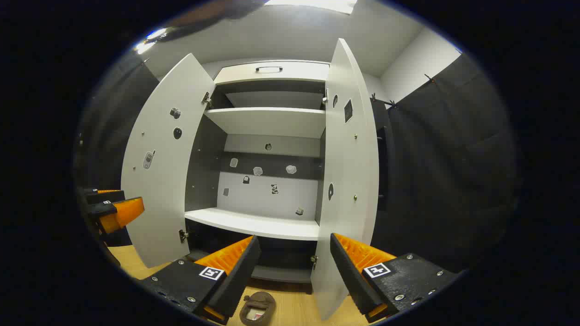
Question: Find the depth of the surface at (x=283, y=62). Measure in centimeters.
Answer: 49.6cm.

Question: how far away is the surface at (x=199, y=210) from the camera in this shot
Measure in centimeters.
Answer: 52.4cm.

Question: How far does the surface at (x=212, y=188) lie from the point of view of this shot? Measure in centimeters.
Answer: 64.4cm.

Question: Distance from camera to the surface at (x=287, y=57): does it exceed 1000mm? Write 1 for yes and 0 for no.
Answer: 1

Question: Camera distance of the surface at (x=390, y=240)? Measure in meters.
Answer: 0.650m.

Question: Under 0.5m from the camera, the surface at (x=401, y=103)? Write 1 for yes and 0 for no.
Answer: 0

